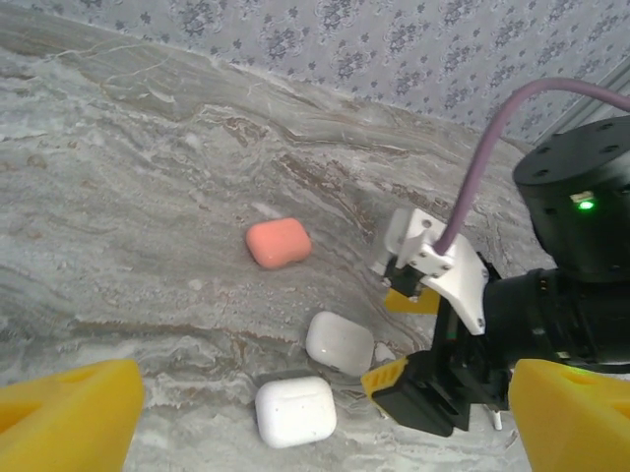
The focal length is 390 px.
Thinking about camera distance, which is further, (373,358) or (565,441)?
(373,358)

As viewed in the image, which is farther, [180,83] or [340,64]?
[340,64]

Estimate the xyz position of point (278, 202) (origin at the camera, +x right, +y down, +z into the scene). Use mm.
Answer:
(-44, -37, 410)

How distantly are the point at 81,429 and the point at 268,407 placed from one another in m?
0.215

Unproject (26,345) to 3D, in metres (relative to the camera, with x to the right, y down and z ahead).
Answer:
(-0.187, 0.069, 0.243)

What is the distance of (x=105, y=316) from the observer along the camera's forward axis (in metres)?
0.273

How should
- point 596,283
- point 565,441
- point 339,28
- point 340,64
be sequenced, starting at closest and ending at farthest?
point 565,441 → point 596,283 → point 339,28 → point 340,64

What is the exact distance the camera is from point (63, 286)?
272 mm

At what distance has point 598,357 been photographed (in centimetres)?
20.4

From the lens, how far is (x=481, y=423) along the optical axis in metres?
0.359

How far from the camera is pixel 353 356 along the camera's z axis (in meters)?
0.319

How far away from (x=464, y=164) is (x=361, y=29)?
0.269 metres

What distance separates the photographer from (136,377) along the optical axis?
0.299 feet

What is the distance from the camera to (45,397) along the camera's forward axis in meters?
0.070

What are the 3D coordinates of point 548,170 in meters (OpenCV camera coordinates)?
(0.106, -0.031, 0.178)

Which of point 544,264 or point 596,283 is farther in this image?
point 544,264

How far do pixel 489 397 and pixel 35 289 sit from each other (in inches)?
12.05

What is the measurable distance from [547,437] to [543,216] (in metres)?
0.135

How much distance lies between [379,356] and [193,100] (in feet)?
1.139

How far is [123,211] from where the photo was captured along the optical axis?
326mm

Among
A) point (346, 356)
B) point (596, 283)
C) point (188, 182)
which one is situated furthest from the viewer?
point (188, 182)

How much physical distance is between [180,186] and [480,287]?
0.277 m

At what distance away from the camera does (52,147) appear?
1.088ft
